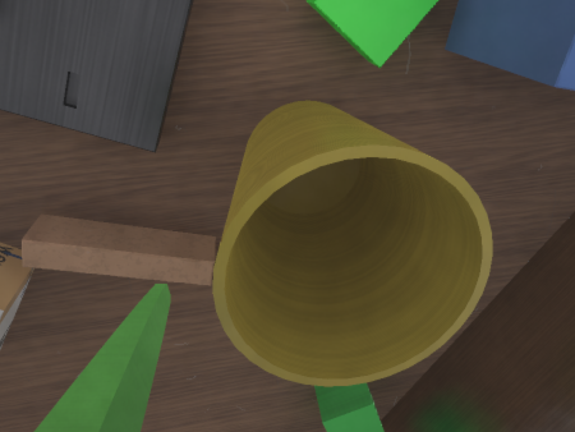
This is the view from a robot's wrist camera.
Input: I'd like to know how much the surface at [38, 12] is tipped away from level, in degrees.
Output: 0°.
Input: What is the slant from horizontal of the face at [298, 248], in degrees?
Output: 83°.
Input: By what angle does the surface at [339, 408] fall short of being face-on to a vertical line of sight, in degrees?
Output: 89°.
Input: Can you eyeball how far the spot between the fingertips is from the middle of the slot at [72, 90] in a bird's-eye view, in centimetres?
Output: 9 cm.
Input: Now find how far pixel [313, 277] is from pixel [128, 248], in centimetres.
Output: 8 cm.
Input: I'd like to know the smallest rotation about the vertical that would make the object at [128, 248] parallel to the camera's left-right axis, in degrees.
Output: 13°.
